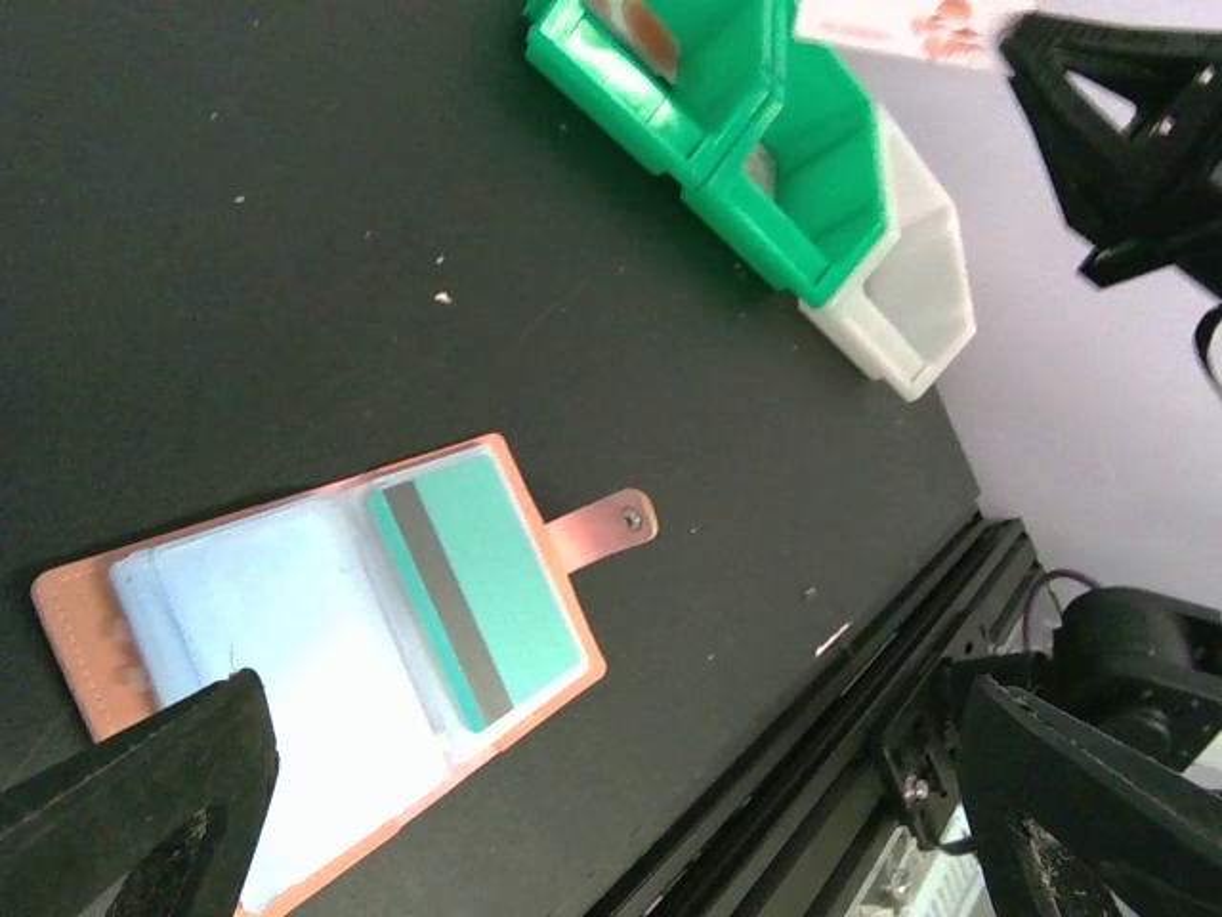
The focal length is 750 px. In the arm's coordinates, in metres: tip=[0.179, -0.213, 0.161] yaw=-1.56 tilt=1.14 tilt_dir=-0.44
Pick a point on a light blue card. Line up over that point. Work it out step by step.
Light blue card: at (270, 619)
Where the gripper would land: (214, 795)
Offset right in the image ≈ -0.002 m
Offset up in the image ≈ 0.044 m
Image right, in the arm's axes = (cos(yaw), sin(yaw)) = (cos(-1.56), sin(-1.56)) = (0.011, -1.000)
Image up, in the arm's axes = (-sin(yaw), cos(yaw)) = (1.000, 0.011)
Move = offset right · image right + offset up · image up = -0.002 · (0.011, -1.000) + 0.044 · (1.000, 0.011) = (0.044, 0.002) m
Target = tip + move = (0.179, -0.213) + (0.044, 0.002) = (0.223, -0.211) m
Distance to move = √(0.044² + 0.002²) = 0.044 m
Lined up already (within 0.02 m)? 0.044 ≥ 0.02, so no
